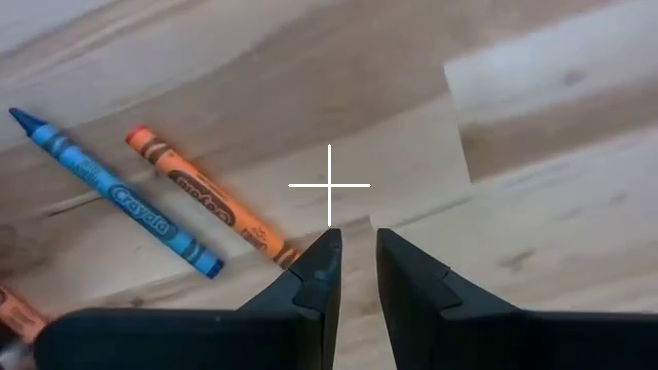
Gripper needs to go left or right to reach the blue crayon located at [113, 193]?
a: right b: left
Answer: b: left
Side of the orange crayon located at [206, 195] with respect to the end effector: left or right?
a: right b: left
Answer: b: left
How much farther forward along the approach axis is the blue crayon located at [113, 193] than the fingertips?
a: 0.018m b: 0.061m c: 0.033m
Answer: a: 0.018m
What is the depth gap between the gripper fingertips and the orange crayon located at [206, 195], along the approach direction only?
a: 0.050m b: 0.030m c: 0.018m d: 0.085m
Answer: c: 0.018m
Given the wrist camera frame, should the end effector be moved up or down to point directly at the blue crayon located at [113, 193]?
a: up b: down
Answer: a: up
